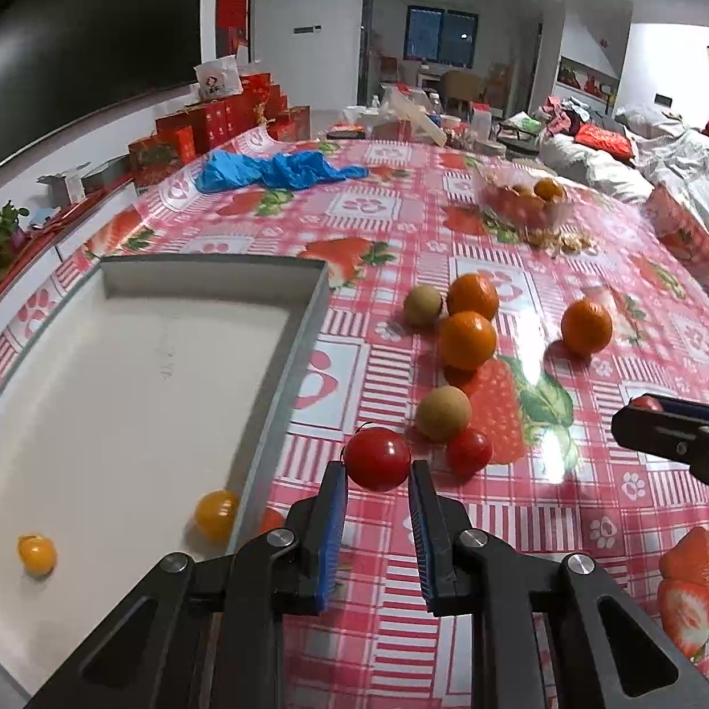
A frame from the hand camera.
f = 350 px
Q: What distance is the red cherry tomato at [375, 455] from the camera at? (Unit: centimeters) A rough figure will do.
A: 11 centimeters.
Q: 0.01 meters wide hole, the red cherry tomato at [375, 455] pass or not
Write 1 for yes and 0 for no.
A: 0
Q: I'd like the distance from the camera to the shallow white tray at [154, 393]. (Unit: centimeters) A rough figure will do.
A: 18 centimeters.
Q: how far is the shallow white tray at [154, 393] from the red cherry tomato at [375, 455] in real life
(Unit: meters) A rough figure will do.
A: 0.15 meters.
